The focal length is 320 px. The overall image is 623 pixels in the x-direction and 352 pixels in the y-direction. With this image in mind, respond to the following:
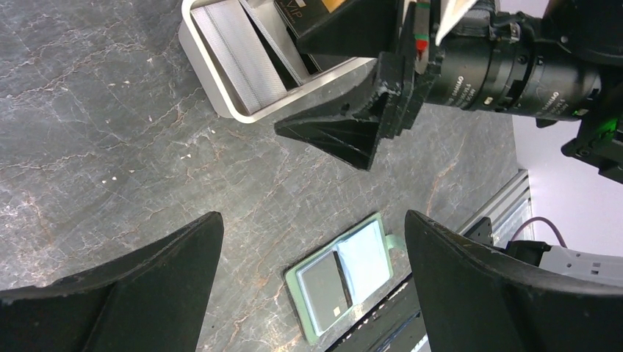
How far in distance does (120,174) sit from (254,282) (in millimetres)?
166

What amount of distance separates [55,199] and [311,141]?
193 mm

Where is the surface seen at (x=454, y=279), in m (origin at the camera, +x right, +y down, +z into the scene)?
(0.041, 0.031, 0.095)

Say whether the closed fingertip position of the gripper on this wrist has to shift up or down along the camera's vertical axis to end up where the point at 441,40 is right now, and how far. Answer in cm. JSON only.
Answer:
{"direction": "up", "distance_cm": 9.8}

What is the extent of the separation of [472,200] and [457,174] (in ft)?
0.246

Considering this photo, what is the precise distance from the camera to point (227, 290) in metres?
0.315

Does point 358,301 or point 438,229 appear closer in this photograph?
point 438,229

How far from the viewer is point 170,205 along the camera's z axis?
27.8 cm

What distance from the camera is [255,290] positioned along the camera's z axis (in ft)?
1.096

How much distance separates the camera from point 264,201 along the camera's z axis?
333 mm

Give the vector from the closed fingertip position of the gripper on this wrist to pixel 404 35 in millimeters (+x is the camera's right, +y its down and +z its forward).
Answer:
(49, -94, 20)

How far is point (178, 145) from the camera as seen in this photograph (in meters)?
0.278

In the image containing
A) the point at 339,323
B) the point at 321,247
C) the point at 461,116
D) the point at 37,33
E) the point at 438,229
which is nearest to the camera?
the point at 438,229

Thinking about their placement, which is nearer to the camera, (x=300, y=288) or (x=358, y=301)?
(x=300, y=288)

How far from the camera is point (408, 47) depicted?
0.161 meters

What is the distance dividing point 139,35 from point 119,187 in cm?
12.4

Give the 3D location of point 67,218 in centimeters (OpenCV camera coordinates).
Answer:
(-18.7, 3.1, 23.5)

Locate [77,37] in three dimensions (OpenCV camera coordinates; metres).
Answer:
(-0.176, -0.103, 0.231)

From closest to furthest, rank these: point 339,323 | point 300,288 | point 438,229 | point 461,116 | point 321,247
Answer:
point 438,229, point 300,288, point 321,247, point 339,323, point 461,116

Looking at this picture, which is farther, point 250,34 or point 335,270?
point 335,270

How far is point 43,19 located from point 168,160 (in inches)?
4.97

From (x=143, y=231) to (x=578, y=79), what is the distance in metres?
0.328

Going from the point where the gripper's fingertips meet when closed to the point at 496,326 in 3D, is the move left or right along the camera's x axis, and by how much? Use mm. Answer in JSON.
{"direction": "right", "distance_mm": 44}

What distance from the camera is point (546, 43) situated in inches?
7.16

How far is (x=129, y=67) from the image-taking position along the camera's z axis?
252mm

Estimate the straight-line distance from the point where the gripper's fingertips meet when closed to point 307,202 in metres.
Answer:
0.217

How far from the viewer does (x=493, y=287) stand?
0.242 ft
